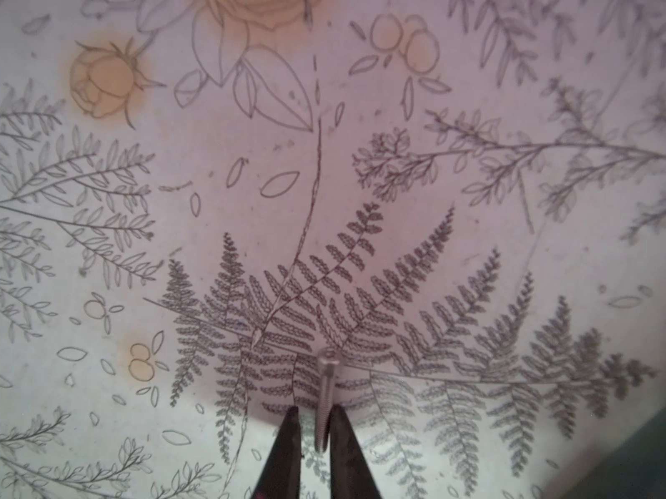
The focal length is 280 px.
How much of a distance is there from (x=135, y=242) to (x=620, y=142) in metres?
0.137

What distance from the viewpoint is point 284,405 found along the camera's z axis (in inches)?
3.64

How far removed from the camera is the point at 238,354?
0.292 ft

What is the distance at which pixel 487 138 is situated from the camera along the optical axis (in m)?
0.077

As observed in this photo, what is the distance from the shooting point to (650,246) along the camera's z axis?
0.083 metres

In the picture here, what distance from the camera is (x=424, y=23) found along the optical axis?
7.2 centimetres

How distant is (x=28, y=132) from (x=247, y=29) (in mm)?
69

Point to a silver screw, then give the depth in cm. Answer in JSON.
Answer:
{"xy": [325, 379], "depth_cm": 8.9}

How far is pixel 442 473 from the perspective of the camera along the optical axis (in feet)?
0.318

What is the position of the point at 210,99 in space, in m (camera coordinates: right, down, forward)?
(-0.033, -0.038, 0.075)

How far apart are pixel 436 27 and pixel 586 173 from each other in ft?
0.175

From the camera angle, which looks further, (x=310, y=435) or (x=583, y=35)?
(x=310, y=435)

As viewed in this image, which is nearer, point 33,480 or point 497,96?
point 497,96

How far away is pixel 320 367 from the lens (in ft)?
0.293

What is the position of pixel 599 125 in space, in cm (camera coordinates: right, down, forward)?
(6.8, -3.0, 7.7)

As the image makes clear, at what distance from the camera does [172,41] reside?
73mm
